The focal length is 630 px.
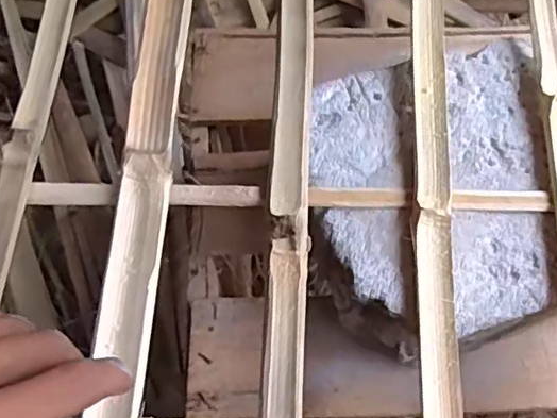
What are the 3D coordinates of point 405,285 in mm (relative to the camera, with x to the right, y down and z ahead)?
(76, 46, 372)

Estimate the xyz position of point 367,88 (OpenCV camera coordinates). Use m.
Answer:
(0.062, -0.082, 0.439)

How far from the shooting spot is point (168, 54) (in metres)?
0.45

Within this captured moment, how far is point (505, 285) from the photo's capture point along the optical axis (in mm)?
375

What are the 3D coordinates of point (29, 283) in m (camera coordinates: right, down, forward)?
(-0.285, 0.087, 0.746)

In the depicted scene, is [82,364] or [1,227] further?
[1,227]

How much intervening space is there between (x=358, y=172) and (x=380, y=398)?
158 mm

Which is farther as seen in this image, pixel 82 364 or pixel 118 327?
pixel 118 327

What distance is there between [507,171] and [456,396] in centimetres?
15.3

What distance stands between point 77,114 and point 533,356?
70.8cm

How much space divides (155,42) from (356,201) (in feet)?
0.58

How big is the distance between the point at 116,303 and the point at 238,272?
139 mm

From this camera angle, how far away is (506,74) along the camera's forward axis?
0.44m

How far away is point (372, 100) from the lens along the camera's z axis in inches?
17.09

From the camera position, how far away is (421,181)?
392 millimetres

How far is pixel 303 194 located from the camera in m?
0.39

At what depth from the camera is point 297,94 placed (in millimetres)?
424

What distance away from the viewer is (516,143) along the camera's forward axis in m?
0.41

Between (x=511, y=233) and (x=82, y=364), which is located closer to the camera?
(x=82, y=364)

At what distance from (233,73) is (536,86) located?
26.4 cm

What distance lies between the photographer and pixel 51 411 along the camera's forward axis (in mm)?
226
